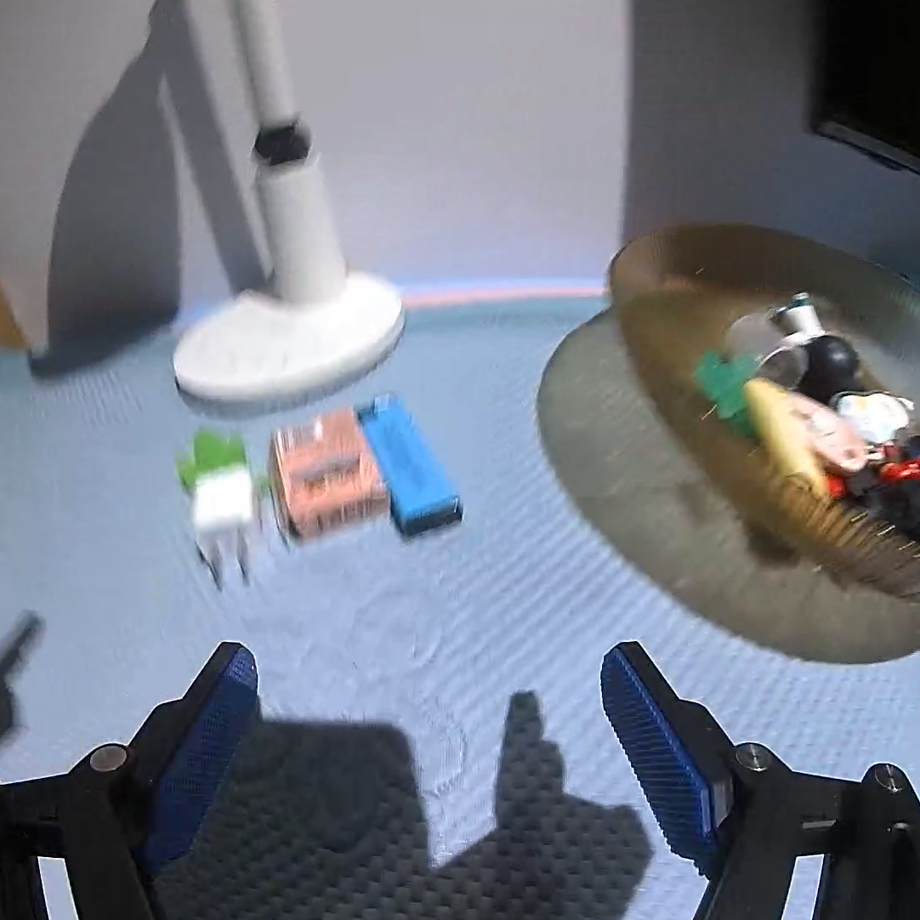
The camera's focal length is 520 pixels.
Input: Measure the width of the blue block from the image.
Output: around 2.5 centimeters
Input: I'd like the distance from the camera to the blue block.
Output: around 22.5 centimeters
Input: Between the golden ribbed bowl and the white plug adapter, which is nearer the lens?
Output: the white plug adapter
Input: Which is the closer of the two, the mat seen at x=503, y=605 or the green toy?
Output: the mat
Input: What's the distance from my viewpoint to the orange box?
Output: around 21.9 centimeters
